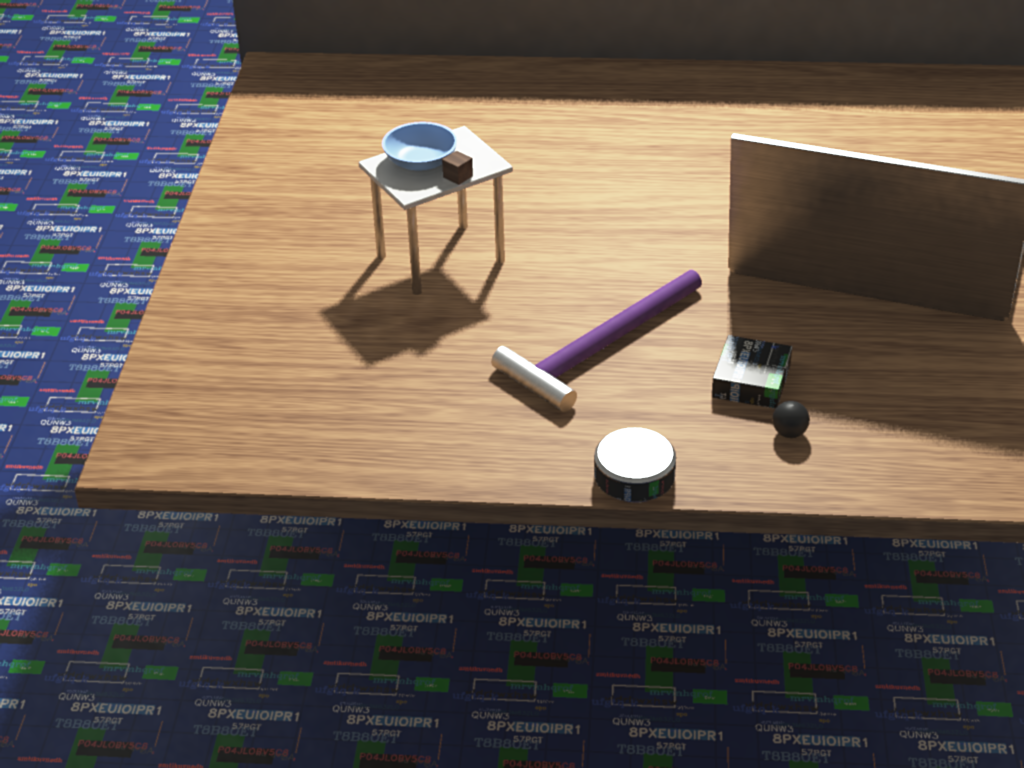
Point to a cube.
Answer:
(457,167)

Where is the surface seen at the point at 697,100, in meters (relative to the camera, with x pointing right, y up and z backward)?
(0.257, 0.393, -2.448)

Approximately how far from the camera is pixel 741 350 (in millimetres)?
1969

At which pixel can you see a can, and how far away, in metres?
[634,465], 1.815 metres

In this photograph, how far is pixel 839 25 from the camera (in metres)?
2.485

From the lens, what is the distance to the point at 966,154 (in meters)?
2.325

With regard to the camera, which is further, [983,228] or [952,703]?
[952,703]

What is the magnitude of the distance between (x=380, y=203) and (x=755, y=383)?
515 mm

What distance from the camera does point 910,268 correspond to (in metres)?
2.030

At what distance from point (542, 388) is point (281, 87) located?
2.601 ft

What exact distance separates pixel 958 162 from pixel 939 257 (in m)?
0.354

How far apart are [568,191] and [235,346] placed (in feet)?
1.647

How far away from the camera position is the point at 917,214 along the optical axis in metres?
1.967

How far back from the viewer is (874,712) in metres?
2.396

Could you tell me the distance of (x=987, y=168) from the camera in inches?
90.46

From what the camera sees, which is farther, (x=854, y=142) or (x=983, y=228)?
(x=854, y=142)

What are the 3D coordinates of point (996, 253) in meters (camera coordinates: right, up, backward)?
(0.541, 0.146, -1.972)

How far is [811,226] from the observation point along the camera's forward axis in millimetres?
2032

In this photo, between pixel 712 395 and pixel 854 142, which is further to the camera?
pixel 854 142
